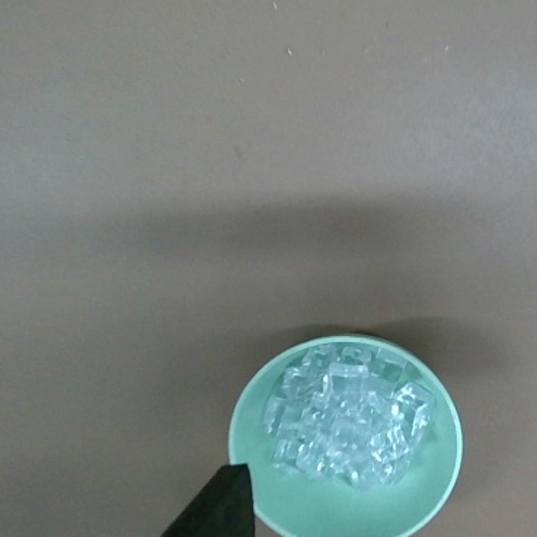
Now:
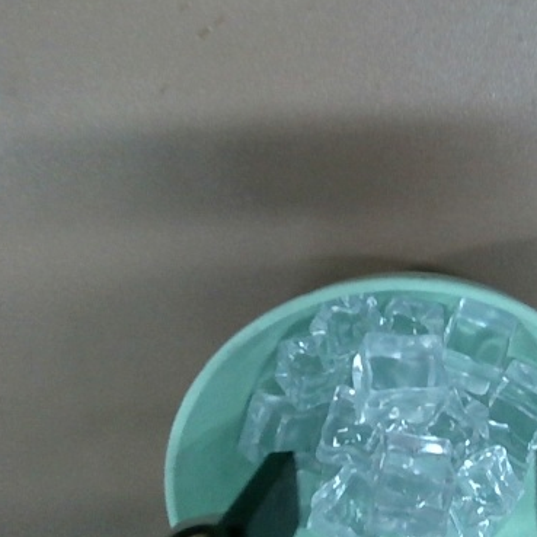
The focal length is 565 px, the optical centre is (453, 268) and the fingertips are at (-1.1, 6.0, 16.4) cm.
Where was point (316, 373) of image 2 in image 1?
[304, 385]
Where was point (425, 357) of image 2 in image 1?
[360, 377]
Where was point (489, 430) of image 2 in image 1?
[392, 415]
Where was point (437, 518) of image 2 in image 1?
[363, 462]
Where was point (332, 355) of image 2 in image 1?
[313, 375]
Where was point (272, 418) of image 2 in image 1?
[280, 409]
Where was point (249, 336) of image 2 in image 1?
[269, 367]
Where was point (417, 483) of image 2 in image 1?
[353, 441]
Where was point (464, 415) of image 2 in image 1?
[379, 407]
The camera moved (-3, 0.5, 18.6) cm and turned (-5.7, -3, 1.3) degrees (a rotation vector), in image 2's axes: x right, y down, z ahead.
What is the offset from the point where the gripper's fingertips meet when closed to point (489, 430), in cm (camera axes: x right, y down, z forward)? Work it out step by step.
Same point in image 1: (392, 415)
Lens distortion: small
Corrected for the turn = (392, 415) rotated by (5.7, 3, -1.3) degrees = (425, 357)
Shift in y = 357 - 430 = -73 px
Pixels from centre = 357 - 268 = 89 px
Depth = (focal length × move down - pixels from centre × move ahead) / shift = (565 × 0.5 - 89 × 18.6) / (-73) = (282.5 - 1655.4) / (-73) = -1372.9 / (-73) = 18.8 cm
Right of the camera = (x - centre x) × depth / focal length = (489 - 453) × 18.8 / 565 = 1.2 cm
Down from the camera = (y - centre y) × depth / focal length = (430 - 268) × 18.8 / 565 = 5.4 cm
Offset = (right, down, depth) - fingertips = (1.2, 5.4, 18.8) - (-1.1, 6.0, 16.4) = (2.3, -0.6, 2.4) cm
Would the fingertips close on that exact spot? no
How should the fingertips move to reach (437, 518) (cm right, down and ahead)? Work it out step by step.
Same point in image 1: (363, 462)
Lens distortion: small
Corrected for the turn = (363, 462) rotated by (5.7, 3, -1.3) degrees = (399, 402)
Shift in y = 402 - 518 = -116 px
Pixels from centre = 402 - 268 = 134 px
Depth = (focal length × move down - pixels from centre × move ahead) / shift = (565 × 0.5 - 134 × 18.6) / (-116) = (282.5 - 2492.4) / (-116) = -2209.9 / (-116) = 19.1 cm
Right of the camera = (x - centre x) × depth / focal length = (437 - 453) × 19.1 / 565 = -0.5 cm
Down from the camera = (y - centre y) × depth / focal length = (518 - 268) × 19.1 / 565 = 8.5 cm
Offset = (right, down, depth) - fingertips = (-0.5, 8.5, 19.1) - (-1.1, 6.0, 16.4) = (0.6, 2.5, 2.7) cm
Would the fingertips close on that exact spot? no
